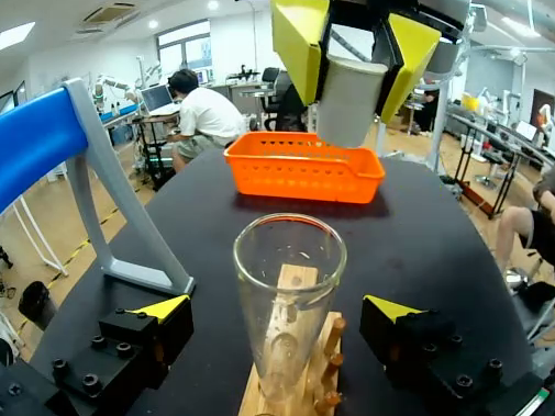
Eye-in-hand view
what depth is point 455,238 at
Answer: 33 cm
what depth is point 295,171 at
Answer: 40 cm
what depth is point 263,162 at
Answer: 40 cm
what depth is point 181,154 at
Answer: 164 cm
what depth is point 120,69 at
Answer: 362 cm
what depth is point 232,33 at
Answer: 411 cm
